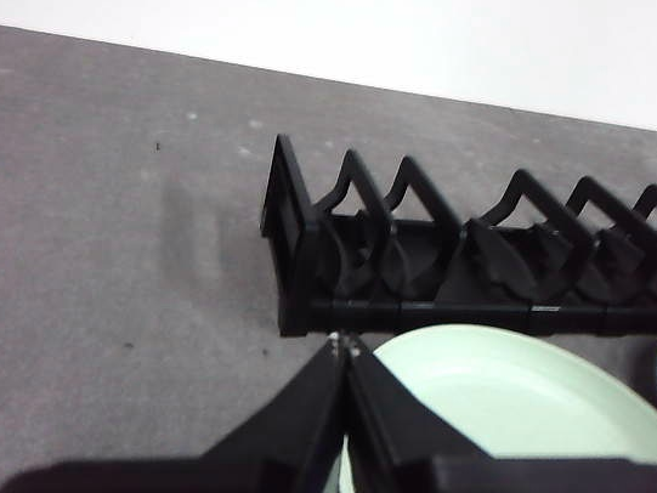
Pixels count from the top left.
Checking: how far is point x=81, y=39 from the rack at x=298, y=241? 51.8 centimetres
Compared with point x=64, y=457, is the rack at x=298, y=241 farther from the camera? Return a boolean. True
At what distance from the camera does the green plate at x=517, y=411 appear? 31.6 centimetres
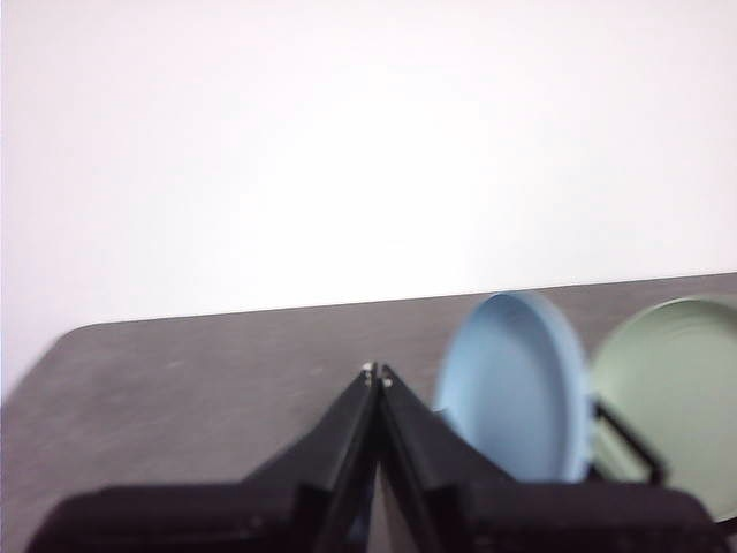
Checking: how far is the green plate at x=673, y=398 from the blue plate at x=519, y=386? 17.0 centimetres
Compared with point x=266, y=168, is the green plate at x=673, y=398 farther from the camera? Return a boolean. False
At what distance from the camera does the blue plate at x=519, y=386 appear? 41.1 centimetres
